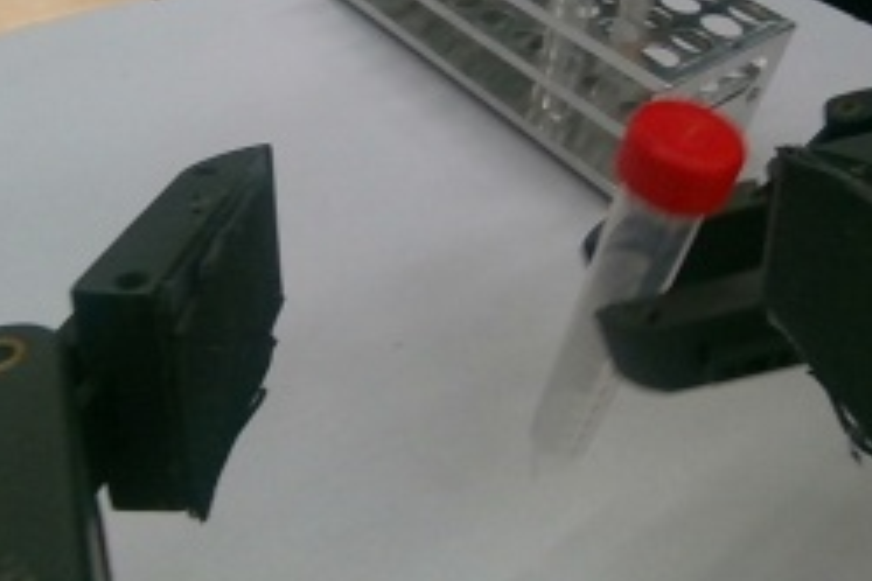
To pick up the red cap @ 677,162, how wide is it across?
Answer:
20 millimeters
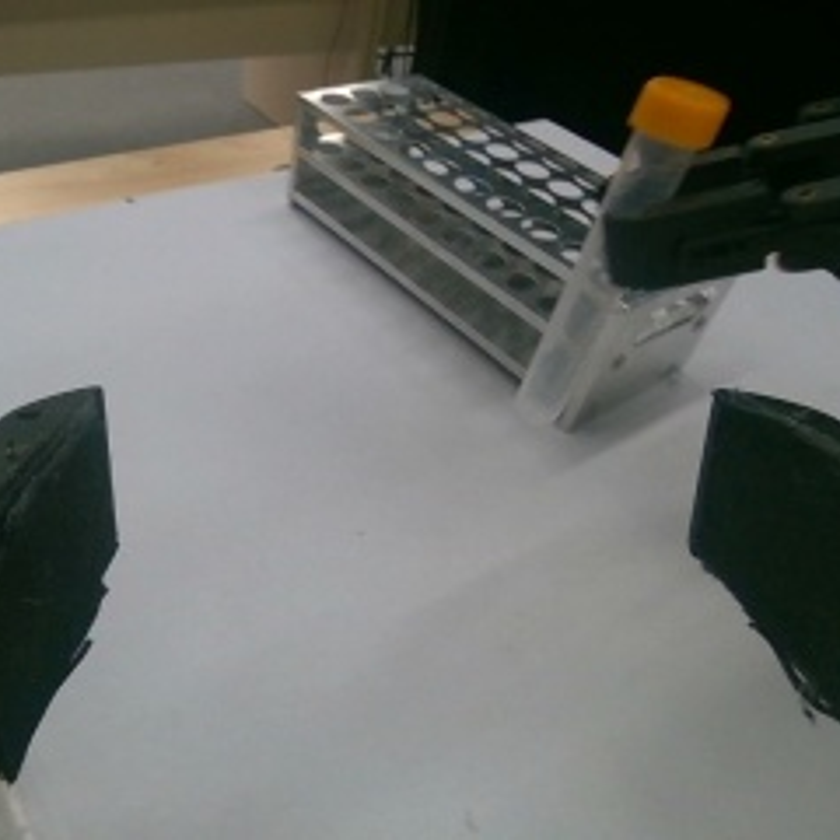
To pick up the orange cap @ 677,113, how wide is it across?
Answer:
21 millimeters
